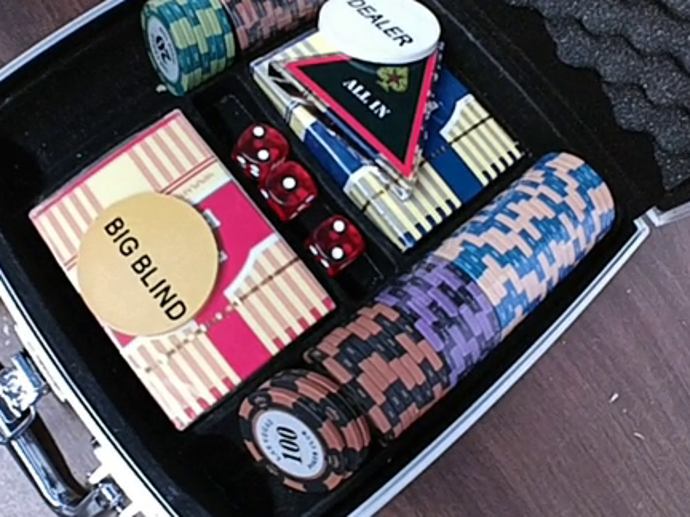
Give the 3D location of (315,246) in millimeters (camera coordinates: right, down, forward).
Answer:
(-10, -4, 186)

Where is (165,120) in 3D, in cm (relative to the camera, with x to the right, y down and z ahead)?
(-6.3, -5.0, 18.2)

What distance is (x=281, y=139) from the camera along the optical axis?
7.55 inches

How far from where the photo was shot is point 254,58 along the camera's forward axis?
0.199m

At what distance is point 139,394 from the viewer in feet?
0.512

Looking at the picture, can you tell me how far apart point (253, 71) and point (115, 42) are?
58mm

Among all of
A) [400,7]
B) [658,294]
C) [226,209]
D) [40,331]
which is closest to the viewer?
[40,331]

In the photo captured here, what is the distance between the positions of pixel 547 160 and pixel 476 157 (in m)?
0.027

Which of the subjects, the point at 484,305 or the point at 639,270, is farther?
the point at 639,270

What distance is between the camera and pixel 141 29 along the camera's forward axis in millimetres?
196

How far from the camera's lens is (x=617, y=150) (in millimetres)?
192

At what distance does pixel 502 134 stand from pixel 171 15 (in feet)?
0.432

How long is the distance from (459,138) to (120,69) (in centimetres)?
13.8

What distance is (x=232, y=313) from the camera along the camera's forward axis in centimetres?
16.8

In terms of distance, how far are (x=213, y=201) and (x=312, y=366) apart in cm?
6.3

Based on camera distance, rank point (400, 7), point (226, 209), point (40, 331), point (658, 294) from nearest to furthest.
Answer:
1. point (40, 331)
2. point (226, 209)
3. point (400, 7)
4. point (658, 294)

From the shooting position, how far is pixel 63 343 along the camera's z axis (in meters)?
0.146

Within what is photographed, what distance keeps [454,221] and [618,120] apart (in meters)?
0.080

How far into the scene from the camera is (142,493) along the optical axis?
0.471ft

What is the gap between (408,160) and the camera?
180mm

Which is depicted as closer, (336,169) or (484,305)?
(484,305)

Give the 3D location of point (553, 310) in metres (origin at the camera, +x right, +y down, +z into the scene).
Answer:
(0.074, 0.018, 0.182)

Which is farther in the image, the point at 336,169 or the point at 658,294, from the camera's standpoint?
the point at 658,294
